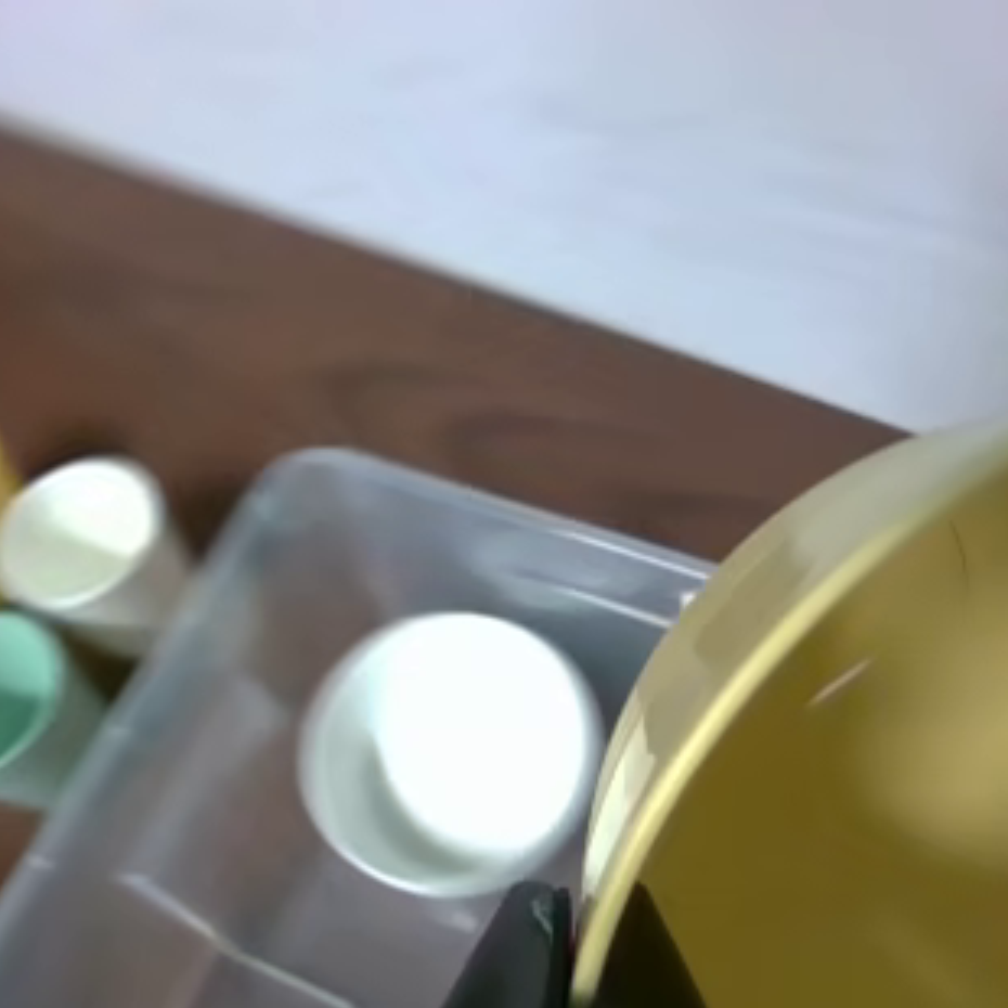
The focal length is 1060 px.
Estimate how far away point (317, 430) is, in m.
0.618
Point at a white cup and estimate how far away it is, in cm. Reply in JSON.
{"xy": [89, 551], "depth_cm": 52.5}
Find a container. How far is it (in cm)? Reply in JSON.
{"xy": [196, 986], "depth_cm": 46.9}
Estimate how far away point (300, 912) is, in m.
0.484
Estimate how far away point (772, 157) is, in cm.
44.1
